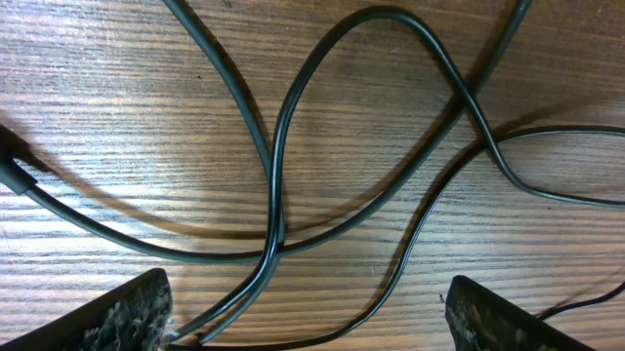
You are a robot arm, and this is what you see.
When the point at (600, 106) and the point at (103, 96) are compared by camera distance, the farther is the point at (600, 106).
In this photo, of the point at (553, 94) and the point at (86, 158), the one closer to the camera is the point at (86, 158).
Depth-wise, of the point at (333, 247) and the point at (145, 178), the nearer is the point at (145, 178).
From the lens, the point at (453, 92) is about 120 mm away.
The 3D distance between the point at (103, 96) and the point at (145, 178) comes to 31 mm.
